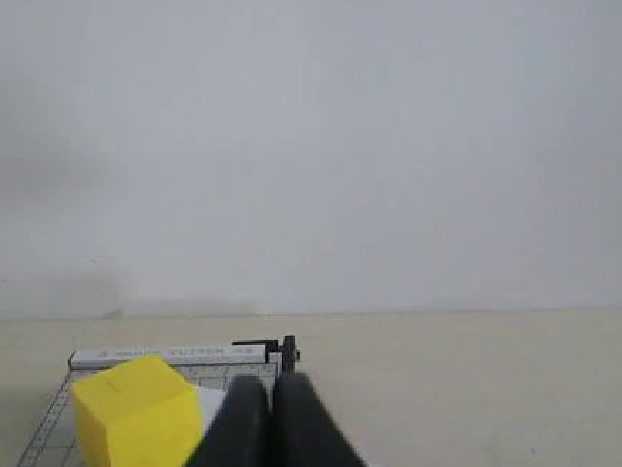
[request] the camera and the spot at (16,135) less than 100 cm apart?
[reply] Yes
[request] Which is at less depth: the spot at (121,452) or the spot at (412,178)?
[reply] Going with the spot at (121,452).
[request] What distance separates the spot at (570,430) from the camera?
[reply] 54.4 cm, roughly.
[request] Need depth of the spot at (518,137) from the camera.
[reply] About 65.8 cm from the camera.
[request] the depth at the spot at (594,343)?
[reply] Depth: 66.3 cm.
[request] does the camera sit more than 32 cm from the spot at (170,191)
[reply] Yes
[request] Find the distance between the spot at (16,135) and the spot at (518,137).
[reply] It's about 47.2 cm.
